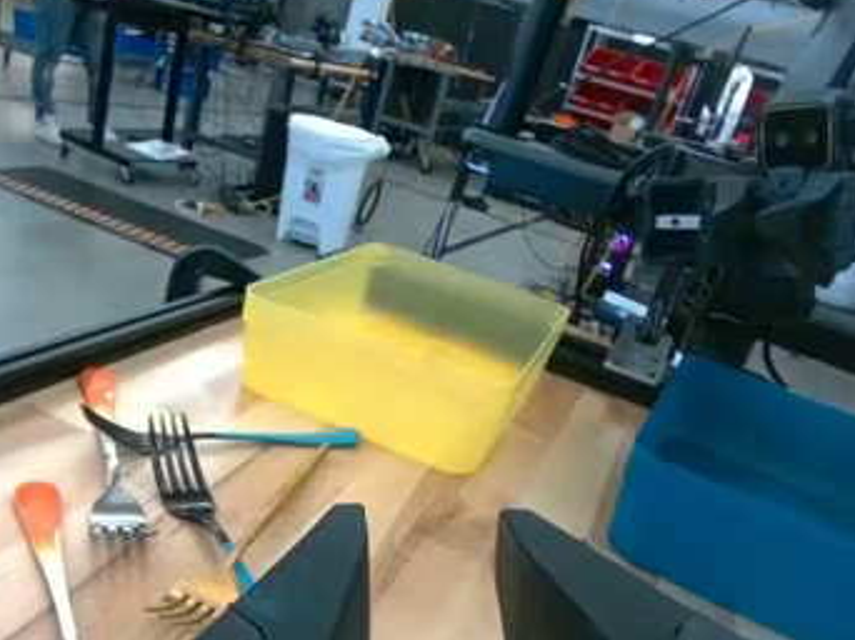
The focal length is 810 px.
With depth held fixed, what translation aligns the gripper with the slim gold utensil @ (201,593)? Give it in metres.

Correction is 0.079 m left and 0.140 m down.

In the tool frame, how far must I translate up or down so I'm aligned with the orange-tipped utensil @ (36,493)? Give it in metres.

Shift 0.115 m down.

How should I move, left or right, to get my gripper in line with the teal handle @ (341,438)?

I'd say left.

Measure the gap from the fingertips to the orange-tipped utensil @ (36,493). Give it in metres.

approx 0.316 m

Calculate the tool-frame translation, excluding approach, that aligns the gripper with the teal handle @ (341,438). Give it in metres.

It's 0.024 m left and 0.135 m down.

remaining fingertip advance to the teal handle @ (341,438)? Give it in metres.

That'd be 0.360 m.

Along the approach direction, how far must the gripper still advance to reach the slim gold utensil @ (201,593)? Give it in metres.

Looks like 0.199 m.

